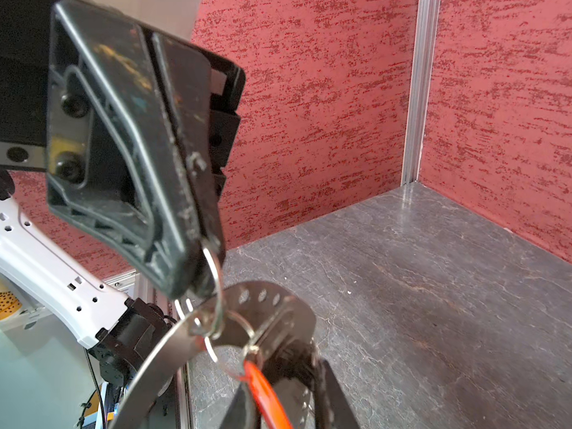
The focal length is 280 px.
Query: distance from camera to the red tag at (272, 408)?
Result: 7.0 cm
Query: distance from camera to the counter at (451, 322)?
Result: 46.8 cm
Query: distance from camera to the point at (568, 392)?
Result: 36.8 cm
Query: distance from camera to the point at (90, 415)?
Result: 41.6 cm
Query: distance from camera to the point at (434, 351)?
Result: 43.3 cm
